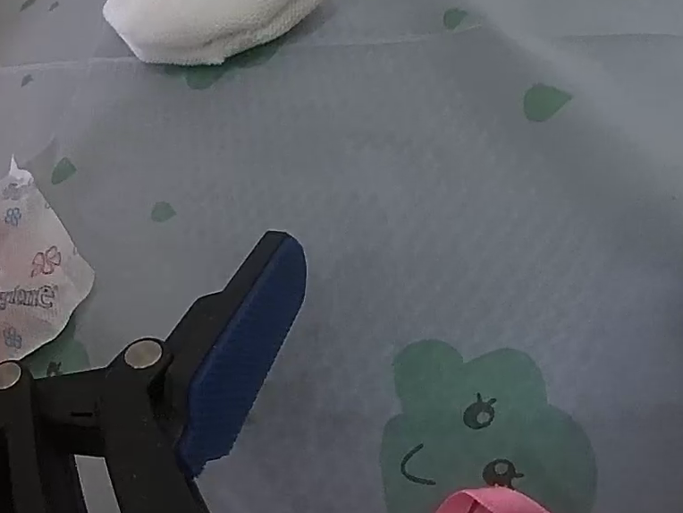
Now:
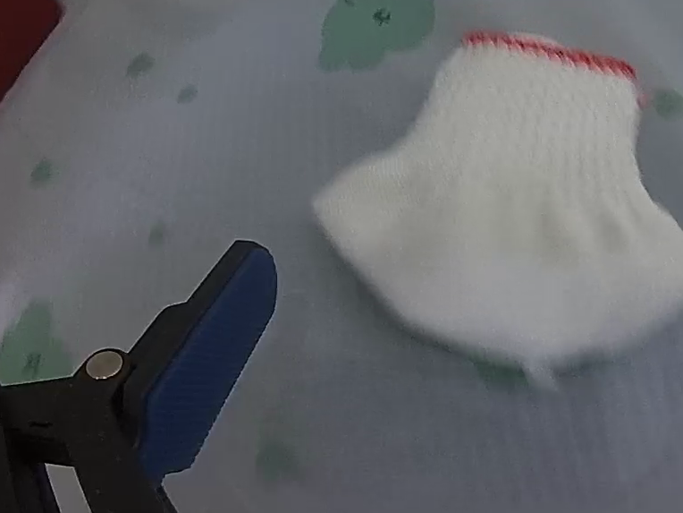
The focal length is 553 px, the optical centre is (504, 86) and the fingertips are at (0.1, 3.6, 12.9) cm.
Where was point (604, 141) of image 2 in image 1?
out of view
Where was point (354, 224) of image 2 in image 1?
[118, 12]
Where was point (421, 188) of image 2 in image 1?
out of view
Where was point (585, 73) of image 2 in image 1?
out of view
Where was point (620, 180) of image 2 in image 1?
out of view
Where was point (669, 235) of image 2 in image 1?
out of view
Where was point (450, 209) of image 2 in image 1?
out of view
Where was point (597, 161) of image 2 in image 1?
out of view
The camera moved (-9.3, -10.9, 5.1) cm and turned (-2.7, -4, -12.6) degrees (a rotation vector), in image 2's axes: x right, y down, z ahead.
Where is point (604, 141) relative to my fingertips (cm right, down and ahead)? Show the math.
In image 1: out of view, so can't triangulate
Depth ≈ 15.0 cm
Right of the camera = (x - centre x) × depth / focal length = (604 - 504) × 15.0 / 553 = 2.7 cm
Down from the camera = (y - centre y) × depth / focal length = (141 - 86) × 15.0 / 553 = 1.5 cm
Offset = (right, down, depth) - fingertips = (2.7, 1.5, 15.0) - (0.1, 3.6, 12.9) = (2.6, -2.1, 2.1) cm
Would closing now pinch that exact spot? no
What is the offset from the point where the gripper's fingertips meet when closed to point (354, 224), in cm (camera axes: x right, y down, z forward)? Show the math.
In image 1: (118, 12)
Lens distortion: too large to triangulate
Depth ≈ 13.7 cm
Right of the camera ≈ -3.9 cm
Down from the camera ≈ 3.6 cm
Offset = (right, down, depth) - fingertips = (-3.9, 3.6, 13.7) - (0.1, 3.6, 12.9) = (-4.0, 0.0, 0.8) cm
Would closing now pinch that exact spot? maybe
